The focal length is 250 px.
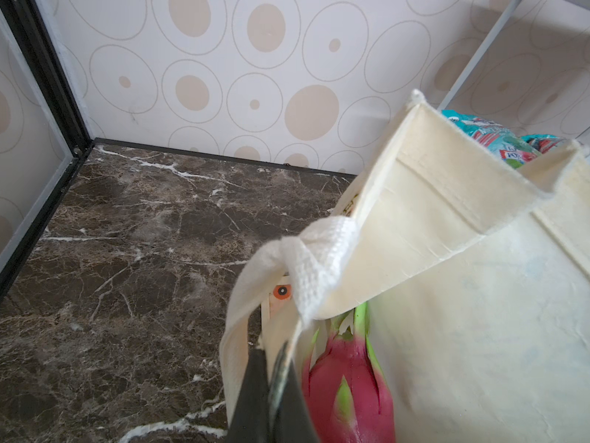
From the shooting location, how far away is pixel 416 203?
13.8cm

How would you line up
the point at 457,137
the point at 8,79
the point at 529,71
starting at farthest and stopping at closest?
the point at 529,71
the point at 8,79
the point at 457,137

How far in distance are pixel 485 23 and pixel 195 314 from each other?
587 mm

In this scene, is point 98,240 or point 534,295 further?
point 98,240

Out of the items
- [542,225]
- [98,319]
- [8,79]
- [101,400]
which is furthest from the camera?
[8,79]

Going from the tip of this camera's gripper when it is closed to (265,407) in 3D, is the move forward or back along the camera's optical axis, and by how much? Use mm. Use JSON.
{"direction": "back", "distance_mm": 26}

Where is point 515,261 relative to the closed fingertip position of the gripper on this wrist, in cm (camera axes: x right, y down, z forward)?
(15.5, -2.7, 8.7)

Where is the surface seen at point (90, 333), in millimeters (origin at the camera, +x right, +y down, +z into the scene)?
(-234, 120, 257)

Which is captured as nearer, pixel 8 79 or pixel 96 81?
pixel 8 79

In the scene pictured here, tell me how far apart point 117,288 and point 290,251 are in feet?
1.03

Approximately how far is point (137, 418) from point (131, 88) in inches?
17.74

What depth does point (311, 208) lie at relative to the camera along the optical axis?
0.47 meters

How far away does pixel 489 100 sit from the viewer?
519 mm

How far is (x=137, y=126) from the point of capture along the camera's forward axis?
0.45m

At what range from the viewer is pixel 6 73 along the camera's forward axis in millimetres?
294

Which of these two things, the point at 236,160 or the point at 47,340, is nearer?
the point at 47,340

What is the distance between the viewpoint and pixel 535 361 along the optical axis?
0.19 metres

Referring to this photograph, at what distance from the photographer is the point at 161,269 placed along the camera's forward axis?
32.3 cm

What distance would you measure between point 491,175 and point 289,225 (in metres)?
0.33

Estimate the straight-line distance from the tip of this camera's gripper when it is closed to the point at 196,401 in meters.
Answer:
0.23

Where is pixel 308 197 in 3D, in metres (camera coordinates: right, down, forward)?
(0.022, -0.044, 0.488)

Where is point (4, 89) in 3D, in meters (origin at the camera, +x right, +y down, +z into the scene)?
(-0.395, -0.169, 0.294)

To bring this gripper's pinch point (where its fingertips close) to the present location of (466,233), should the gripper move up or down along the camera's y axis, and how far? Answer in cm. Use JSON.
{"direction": "up", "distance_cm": 4.6}

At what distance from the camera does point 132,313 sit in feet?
0.92

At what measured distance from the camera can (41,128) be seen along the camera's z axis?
1.187ft

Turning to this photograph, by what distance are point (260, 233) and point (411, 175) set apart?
30.0 centimetres

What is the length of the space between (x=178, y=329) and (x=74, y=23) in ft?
1.41
